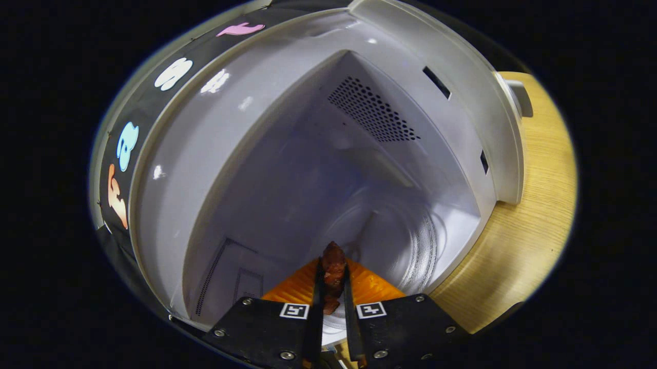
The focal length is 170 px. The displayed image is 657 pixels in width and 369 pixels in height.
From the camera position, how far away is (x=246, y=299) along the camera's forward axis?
2.40 inches

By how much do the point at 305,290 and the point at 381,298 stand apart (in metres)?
0.05

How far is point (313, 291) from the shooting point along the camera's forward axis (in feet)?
0.28

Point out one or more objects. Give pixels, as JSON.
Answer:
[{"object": "round glass turntable", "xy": [410, 246]}]

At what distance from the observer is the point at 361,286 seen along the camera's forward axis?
88 mm

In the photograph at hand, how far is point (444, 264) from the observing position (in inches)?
3.99

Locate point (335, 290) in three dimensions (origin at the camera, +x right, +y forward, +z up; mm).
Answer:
(4, 96, -83)

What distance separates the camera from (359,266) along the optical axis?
11.4 cm

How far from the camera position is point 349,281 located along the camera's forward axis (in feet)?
0.31

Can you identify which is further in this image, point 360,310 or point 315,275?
point 315,275

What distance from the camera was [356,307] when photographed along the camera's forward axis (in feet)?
0.20

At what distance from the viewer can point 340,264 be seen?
107 millimetres

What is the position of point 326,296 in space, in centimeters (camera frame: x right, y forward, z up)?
(-0.3, 9.4, -8.9)

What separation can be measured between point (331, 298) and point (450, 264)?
0.10 meters

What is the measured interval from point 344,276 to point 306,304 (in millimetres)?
40
